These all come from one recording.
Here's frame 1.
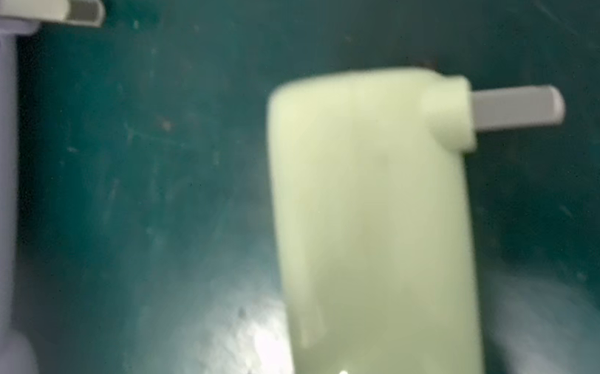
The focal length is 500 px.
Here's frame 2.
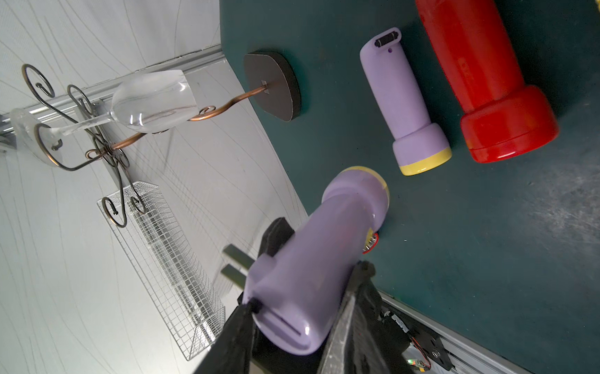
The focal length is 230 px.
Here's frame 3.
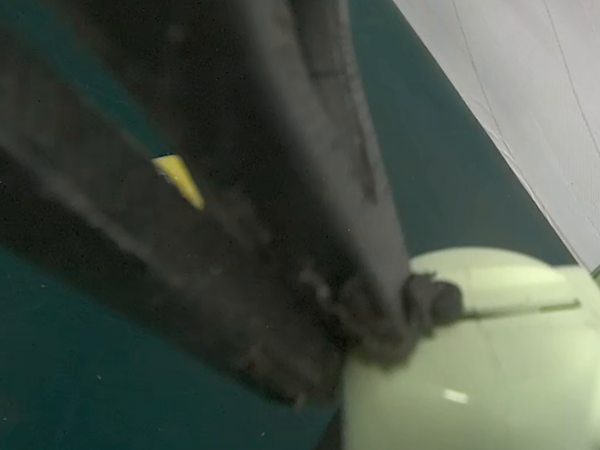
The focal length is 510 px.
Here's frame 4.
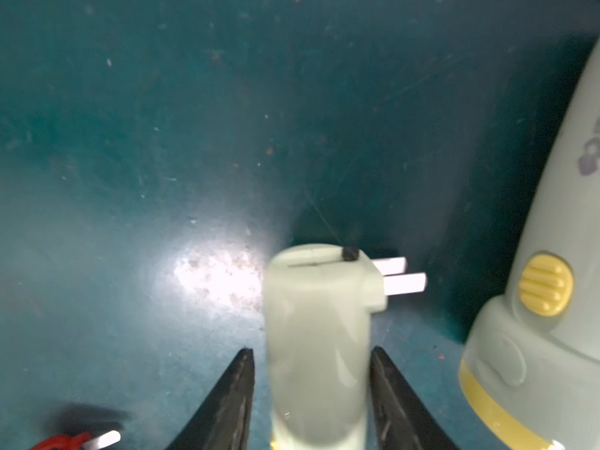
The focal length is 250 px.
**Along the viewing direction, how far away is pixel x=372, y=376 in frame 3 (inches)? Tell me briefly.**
The camera is 2.7 in from pixel x=372, y=376 in frame 3.

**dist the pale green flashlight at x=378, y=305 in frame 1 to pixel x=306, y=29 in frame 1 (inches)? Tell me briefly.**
2.5 in or so.

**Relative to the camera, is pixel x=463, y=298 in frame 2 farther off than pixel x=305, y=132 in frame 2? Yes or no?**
no

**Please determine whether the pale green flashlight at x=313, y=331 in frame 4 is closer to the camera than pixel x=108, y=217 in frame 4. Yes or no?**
yes

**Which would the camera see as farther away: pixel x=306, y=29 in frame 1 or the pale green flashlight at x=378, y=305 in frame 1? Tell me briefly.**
pixel x=306, y=29 in frame 1

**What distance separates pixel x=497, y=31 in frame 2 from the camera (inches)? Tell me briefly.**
Somewhere near 5.5 in.

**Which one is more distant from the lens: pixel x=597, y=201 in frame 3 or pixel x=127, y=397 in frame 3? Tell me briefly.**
Pixel x=597, y=201 in frame 3.

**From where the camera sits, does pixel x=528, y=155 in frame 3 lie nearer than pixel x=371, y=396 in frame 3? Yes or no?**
no

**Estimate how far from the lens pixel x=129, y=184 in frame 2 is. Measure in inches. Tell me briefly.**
The camera is 24.4 in from pixel x=129, y=184 in frame 2.

